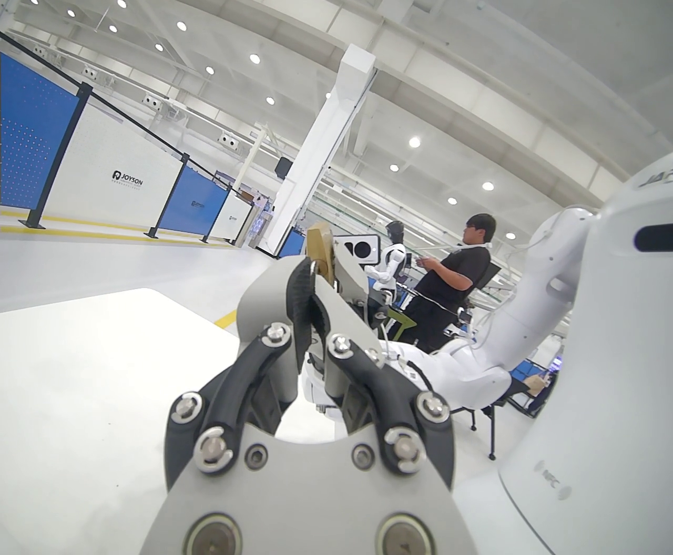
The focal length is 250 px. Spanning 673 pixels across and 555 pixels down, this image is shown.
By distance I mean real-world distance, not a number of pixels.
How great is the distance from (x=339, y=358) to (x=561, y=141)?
7406mm

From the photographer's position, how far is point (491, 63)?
451.5 centimetres

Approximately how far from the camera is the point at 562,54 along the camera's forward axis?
3.774 meters

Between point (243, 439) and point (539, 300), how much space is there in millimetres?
535

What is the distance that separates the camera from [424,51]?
463.5cm

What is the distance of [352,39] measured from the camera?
476.8 cm

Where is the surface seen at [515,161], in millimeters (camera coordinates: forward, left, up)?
(5305, -4348, 2622)

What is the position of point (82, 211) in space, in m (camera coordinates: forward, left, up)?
(2.452, 2.435, 0.715)

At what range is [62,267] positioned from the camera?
176.3cm

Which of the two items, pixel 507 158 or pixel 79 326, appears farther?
pixel 507 158

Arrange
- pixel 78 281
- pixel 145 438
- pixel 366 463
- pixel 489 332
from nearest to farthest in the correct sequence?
pixel 366 463
pixel 145 438
pixel 489 332
pixel 78 281

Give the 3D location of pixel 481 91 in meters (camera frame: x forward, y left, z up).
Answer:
(4.711, -3.252, 3.746)

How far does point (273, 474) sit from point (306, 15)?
725.0 centimetres

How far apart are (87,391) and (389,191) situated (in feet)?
25.460

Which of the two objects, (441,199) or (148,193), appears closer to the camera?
(148,193)

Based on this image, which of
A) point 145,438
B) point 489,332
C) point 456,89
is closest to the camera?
point 145,438

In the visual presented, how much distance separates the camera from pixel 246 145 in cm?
674.2

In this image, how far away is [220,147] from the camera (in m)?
6.924

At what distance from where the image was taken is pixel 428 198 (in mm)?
7098

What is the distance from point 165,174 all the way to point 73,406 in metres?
3.763

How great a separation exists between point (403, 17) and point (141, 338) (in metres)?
6.851

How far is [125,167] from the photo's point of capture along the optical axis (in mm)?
2659
